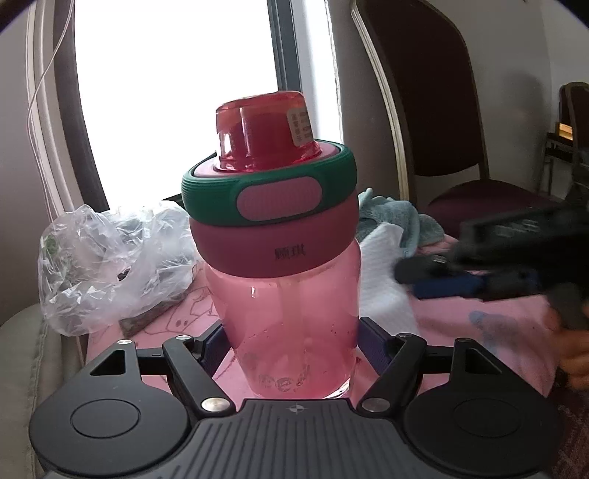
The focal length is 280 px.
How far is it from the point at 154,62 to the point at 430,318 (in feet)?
2.26

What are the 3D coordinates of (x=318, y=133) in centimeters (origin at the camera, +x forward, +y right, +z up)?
(57.4, 4.2, 28.4)

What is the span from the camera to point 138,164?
0.51 m

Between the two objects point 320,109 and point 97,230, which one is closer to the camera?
point 97,230

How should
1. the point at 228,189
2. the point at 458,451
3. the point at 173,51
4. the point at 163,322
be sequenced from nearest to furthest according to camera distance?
the point at 458,451
the point at 228,189
the point at 163,322
the point at 173,51

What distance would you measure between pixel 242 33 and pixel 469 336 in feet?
2.32

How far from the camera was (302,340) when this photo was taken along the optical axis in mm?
104

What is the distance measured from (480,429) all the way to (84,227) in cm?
40.0

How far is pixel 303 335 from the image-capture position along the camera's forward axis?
0.10 meters

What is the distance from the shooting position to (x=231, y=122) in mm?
71

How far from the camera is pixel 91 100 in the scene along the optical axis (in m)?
0.39

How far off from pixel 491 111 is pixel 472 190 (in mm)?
593

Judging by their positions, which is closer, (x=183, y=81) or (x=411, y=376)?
(x=411, y=376)

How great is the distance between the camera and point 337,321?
0.350 feet

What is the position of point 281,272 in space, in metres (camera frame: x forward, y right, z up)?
(0.085, -0.006, -0.004)

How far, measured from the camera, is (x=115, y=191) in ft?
1.67

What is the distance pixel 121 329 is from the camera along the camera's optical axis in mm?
251
